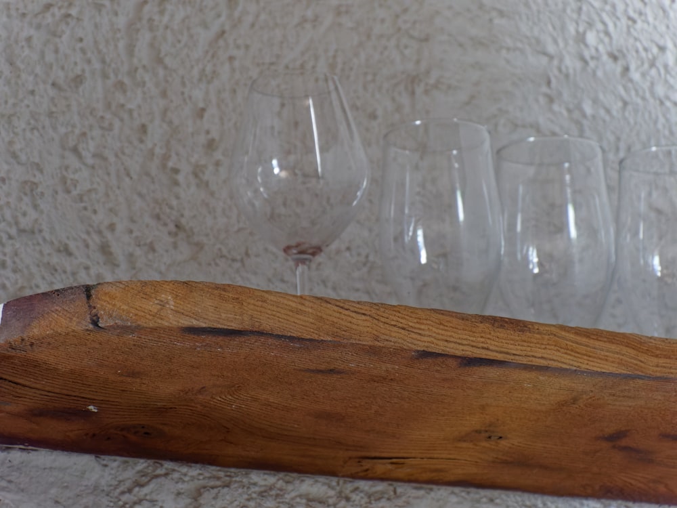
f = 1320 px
A straight line from the wine glass @ 298,164 to the glass rim @ 542,139 would be eighteen centimetres long.
The camera sees the wine glass @ 298,164 at a depth of eighty-five centimetres.
From the viewpoint of this photo, the glass rim @ 542,139 is ninety-two centimetres away.
Straight-line distance, point 540,159 to point 76,246: thirty-five centimetres.
Of point 227,293 and point 671,25, the lower depth value goes to point 227,293.
From the lens, point 76,246 is about one hundred centimetres away.
